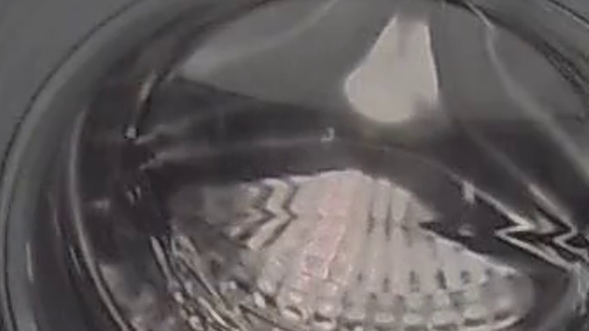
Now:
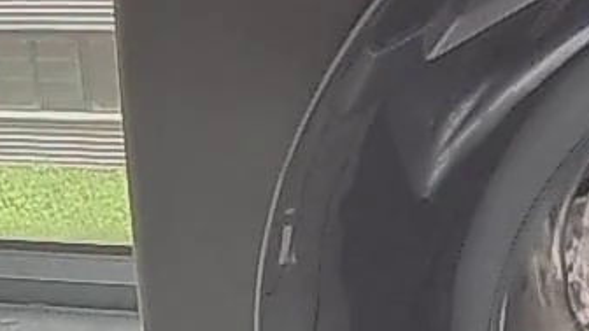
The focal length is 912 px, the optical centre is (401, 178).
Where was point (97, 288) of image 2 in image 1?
out of view
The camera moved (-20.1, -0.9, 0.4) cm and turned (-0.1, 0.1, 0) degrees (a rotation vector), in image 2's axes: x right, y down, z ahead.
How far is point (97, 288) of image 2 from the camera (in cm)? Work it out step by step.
In image 1: out of view, so can't triangulate
Depth by eye ~ 118.1 cm
